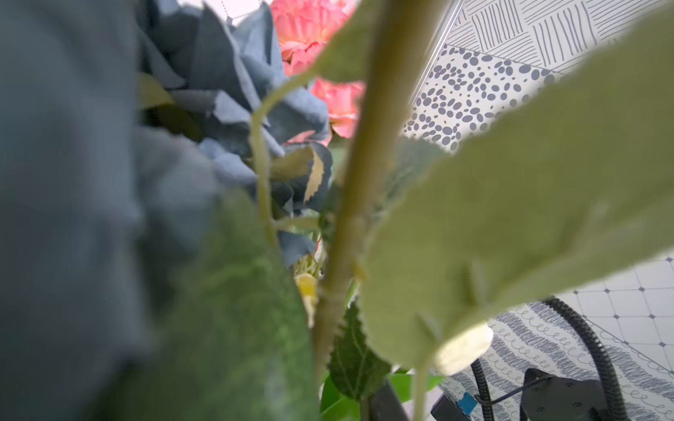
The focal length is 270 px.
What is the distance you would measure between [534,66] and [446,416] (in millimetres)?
582

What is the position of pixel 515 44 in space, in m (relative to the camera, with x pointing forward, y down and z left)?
(0.553, -0.307, -0.353)

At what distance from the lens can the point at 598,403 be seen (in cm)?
23.4

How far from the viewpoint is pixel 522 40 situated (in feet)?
1.793

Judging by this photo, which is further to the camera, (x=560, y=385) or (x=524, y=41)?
(x=524, y=41)

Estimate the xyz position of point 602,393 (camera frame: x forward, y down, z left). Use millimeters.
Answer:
(239, 141, -218)

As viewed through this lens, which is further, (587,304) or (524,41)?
(524,41)

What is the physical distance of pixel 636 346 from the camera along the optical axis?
0.479 meters

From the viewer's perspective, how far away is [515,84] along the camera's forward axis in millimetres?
555

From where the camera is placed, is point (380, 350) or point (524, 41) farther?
point (524, 41)

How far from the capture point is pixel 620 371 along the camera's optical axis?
0.490 m

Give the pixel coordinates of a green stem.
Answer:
(344, 237)

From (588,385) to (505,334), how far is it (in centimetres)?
35.9

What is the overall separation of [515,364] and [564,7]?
638mm

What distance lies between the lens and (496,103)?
574 millimetres

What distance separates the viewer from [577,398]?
245mm

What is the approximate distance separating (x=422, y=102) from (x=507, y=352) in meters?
0.535

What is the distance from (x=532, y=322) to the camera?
55.1 centimetres
